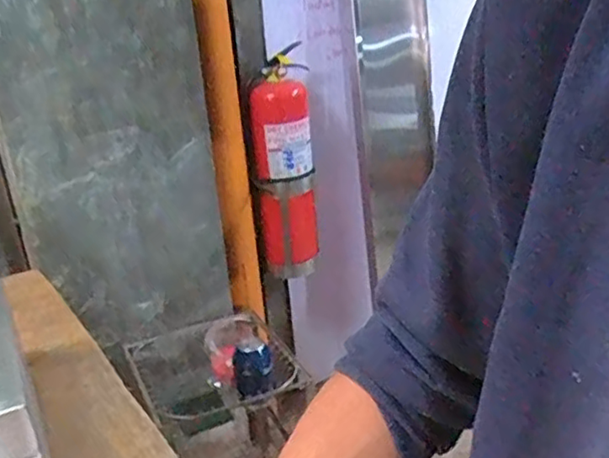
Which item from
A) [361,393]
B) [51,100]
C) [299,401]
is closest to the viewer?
[361,393]

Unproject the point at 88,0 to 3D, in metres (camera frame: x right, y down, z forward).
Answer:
(-0.414, -0.438, 1.215)

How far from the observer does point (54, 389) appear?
90.5cm

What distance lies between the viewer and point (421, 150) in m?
2.020

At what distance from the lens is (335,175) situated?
5.860ft

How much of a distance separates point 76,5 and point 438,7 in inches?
42.03

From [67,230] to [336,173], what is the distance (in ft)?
2.541

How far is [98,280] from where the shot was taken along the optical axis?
136.2 centimetres

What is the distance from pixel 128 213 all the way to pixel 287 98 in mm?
492

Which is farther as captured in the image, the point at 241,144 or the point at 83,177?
the point at 241,144

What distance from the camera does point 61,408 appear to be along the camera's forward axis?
0.871 m

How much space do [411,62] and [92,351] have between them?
4.181 ft

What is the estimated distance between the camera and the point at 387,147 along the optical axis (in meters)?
1.915

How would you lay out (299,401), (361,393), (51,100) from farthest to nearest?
(299,401), (51,100), (361,393)

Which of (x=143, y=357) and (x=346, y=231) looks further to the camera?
(x=346, y=231)

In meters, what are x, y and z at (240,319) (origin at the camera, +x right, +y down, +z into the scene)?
(-0.150, 0.211, 1.474)

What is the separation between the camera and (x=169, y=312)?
1.465 metres

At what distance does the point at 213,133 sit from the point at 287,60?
0.274 meters

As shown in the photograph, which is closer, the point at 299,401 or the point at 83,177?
the point at 83,177

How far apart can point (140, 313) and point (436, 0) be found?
120.9cm

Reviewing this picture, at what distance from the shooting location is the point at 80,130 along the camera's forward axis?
1.264 metres

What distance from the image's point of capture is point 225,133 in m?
1.509

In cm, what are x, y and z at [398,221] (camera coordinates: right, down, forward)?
(30.0, -2.3, 202.7)
